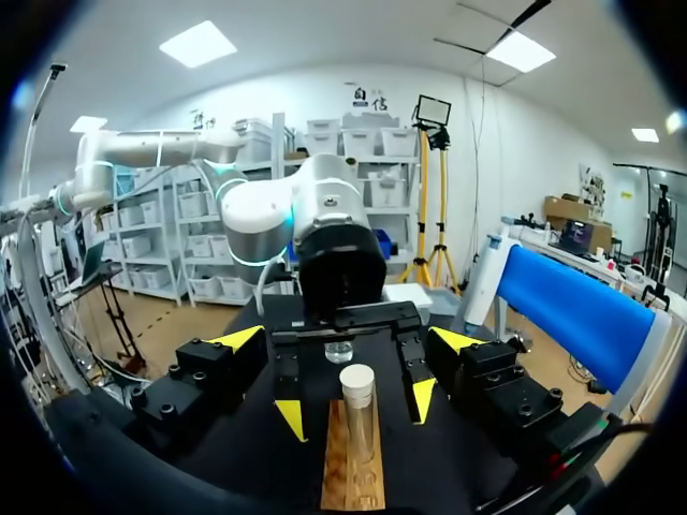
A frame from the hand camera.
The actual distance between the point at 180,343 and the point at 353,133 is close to 228.9 cm.
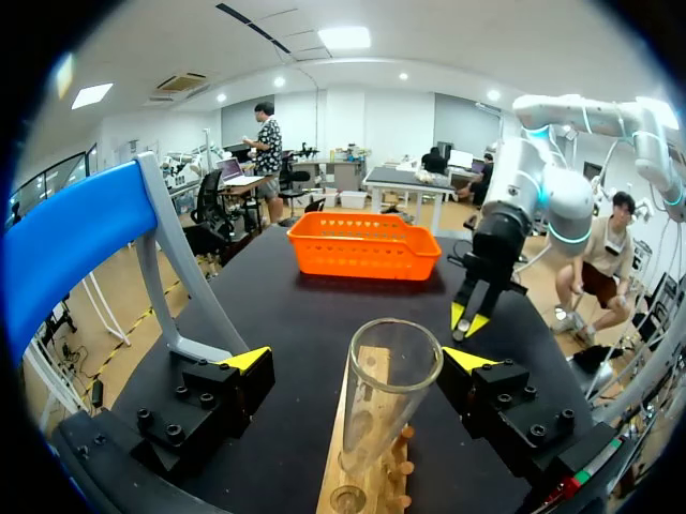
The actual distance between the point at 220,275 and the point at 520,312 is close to 62.9 cm.
